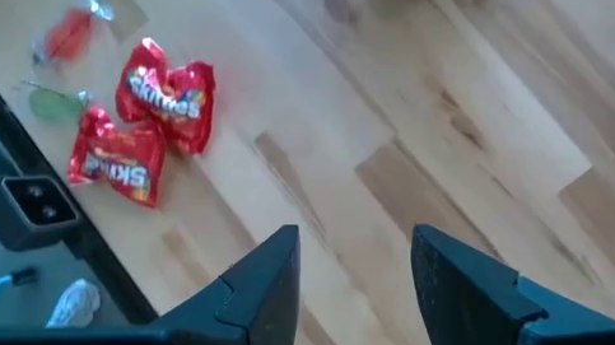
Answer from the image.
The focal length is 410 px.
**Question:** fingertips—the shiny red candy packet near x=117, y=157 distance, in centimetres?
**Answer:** 24.4 centimetres.

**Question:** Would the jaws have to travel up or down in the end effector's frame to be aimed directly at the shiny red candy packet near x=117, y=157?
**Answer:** Down.

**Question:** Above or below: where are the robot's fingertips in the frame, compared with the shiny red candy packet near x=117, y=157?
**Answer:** Below.

